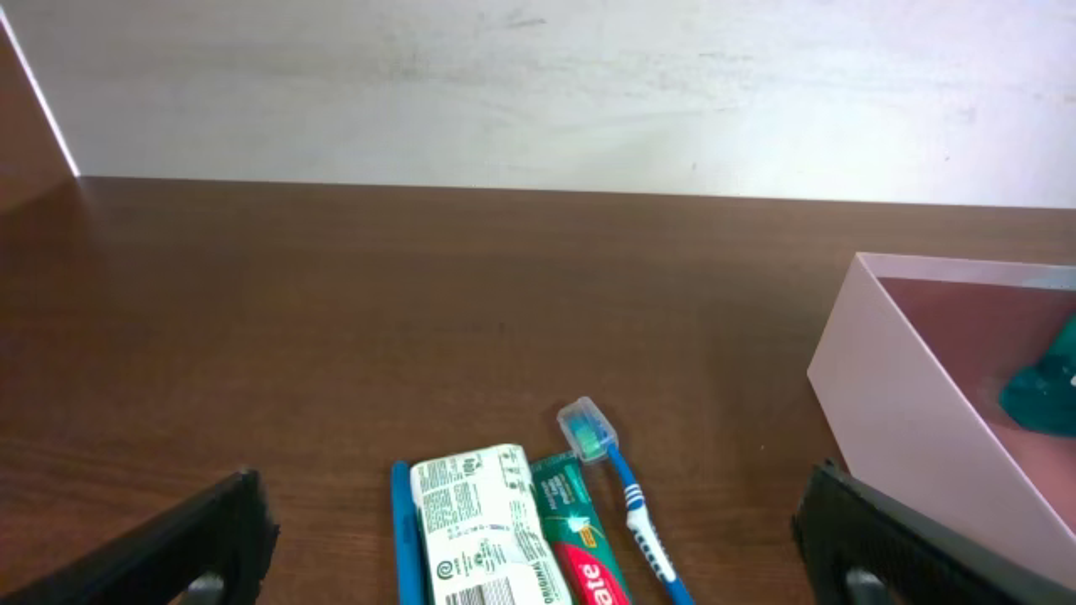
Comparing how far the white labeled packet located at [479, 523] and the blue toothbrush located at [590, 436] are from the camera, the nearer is the white labeled packet.
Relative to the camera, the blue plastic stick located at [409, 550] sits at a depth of 9.4 in.
